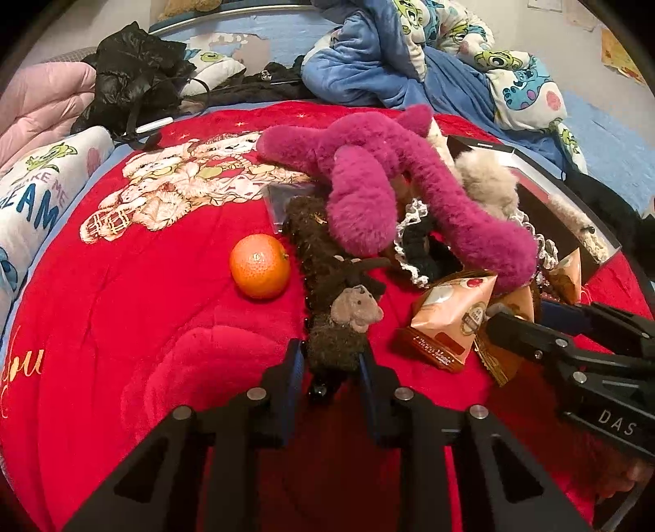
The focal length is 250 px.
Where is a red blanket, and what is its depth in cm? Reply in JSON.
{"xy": [130, 325], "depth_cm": 12.1}
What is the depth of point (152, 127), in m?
0.510
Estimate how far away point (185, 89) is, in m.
0.639
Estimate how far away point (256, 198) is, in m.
0.219
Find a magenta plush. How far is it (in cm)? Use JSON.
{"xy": [362, 150], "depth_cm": 15.8}
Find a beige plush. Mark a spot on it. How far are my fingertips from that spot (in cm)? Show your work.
Where the fingertips would meet: at (327, 345), depth: about 13.1 cm
Beige plush: at (355, 307), depth: about 11.1 cm
Forward = object depth - fingertip depth = 11.1 - 13.1 = -2.0 cm
Right of the fingertips: about 1.3 cm
Down from the fingertips: about -2.3 cm
Straight-line distance = sqrt(forward^2 + right^2 + down^2) = sqrt((-2.0)^2 + 1.3^2 + (-2.3)^2) = 3.3 cm
